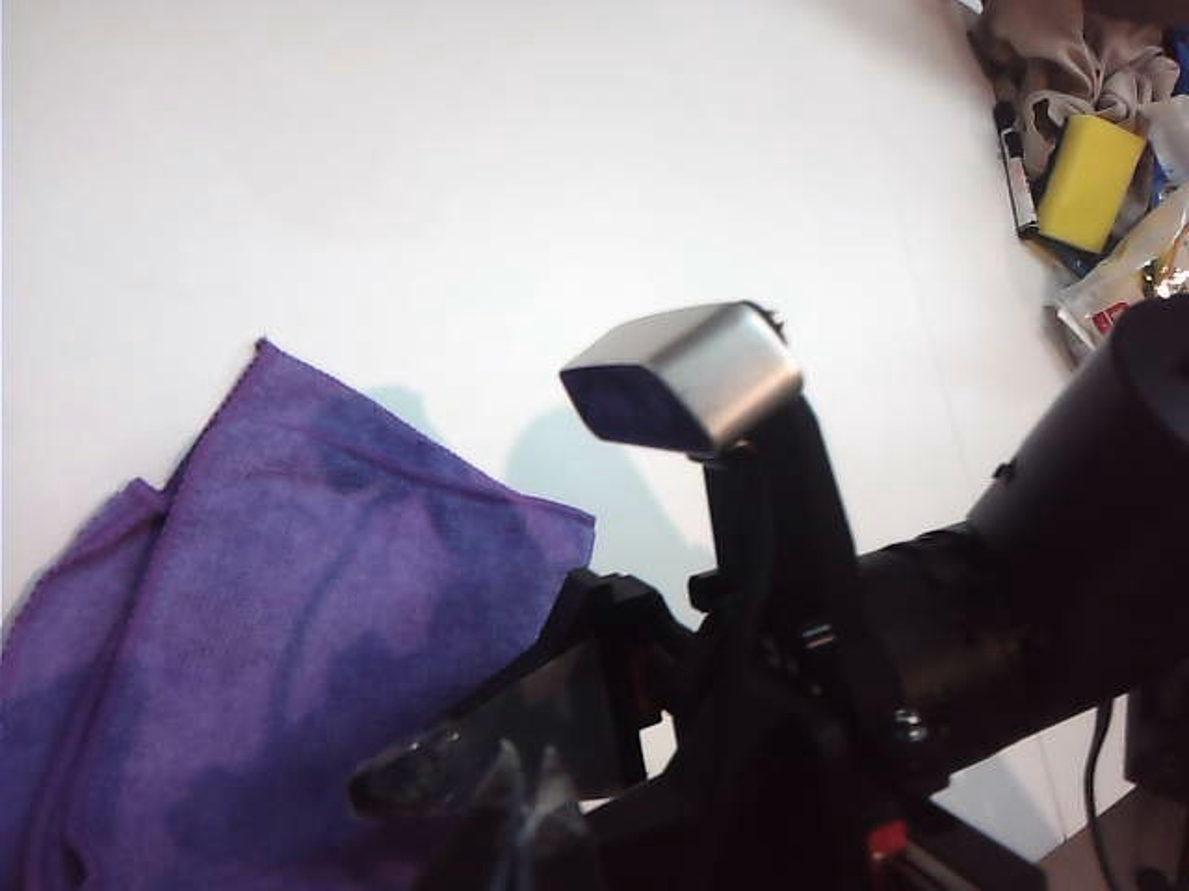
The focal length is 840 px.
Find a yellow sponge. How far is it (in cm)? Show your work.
Location: (1091, 175)
Endpoints: (1052, 169), (1123, 196)
Apparent size = √((1123 − 1052)² + (196 − 169)²) = 76 px
True size ≈ 7.1 cm
Distance from the camera = focal length × true size ÷ apparent size = 840 × 7.1 ÷ 76 = 78.5 cm
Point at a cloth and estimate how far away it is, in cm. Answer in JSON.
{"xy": [253, 622], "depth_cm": 24.7}
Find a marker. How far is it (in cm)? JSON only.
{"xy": [1006, 116], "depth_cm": 79.2}
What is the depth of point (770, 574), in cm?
18.0
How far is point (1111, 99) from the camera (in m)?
0.770
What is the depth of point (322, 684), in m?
0.255
